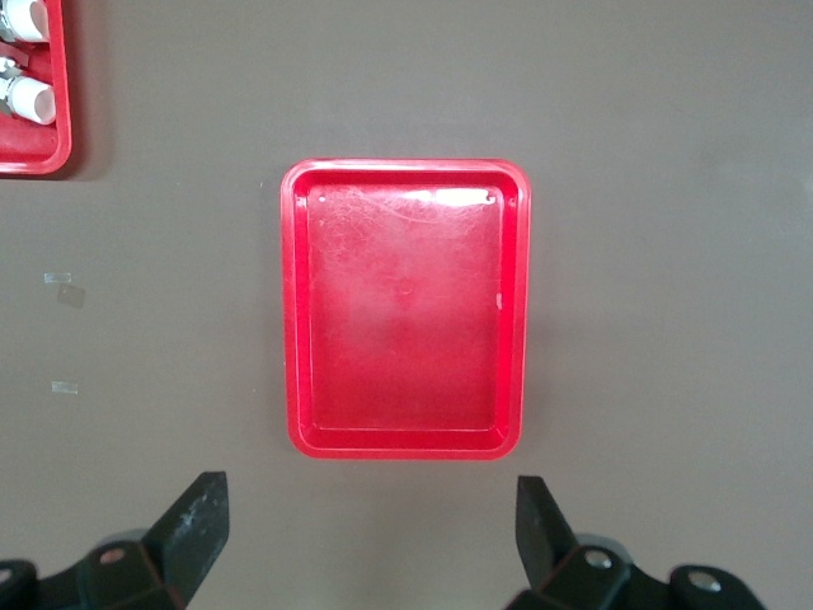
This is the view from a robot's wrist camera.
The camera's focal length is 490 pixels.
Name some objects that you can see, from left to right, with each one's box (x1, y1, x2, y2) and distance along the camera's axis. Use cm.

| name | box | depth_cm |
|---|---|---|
| red plastic tray | [0, 0, 72, 175] | 53.9 |
| red plastic tray | [281, 159, 531, 459] | 56.1 |

